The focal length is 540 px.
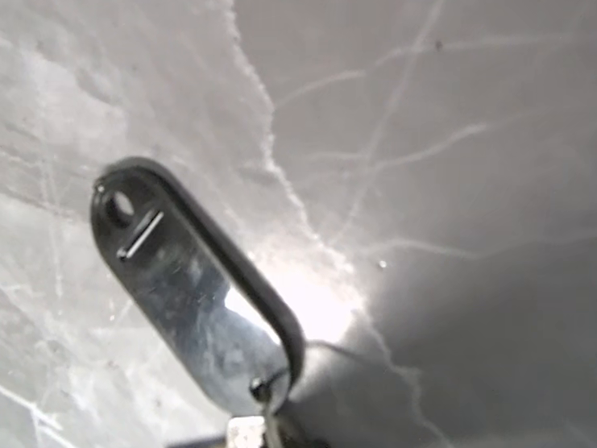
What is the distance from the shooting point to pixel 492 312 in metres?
0.08

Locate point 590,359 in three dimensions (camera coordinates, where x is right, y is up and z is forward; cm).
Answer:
(3.9, -1.7, 7.6)

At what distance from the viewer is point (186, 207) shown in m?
0.10

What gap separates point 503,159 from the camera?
71 mm

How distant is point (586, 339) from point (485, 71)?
36 mm

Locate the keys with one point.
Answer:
(192, 280)

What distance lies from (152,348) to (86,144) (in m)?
0.04

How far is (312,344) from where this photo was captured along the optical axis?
94 mm

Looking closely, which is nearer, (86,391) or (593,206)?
(593,206)

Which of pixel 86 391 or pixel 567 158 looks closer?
pixel 567 158

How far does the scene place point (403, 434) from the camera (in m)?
0.09

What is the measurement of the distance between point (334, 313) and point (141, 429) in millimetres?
56

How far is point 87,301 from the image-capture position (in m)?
0.11

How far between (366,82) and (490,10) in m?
0.02

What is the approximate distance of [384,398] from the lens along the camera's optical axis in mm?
91

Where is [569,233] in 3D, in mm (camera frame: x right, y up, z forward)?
(35, -1, 71)

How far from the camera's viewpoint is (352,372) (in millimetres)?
92

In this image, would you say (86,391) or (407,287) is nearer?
(407,287)
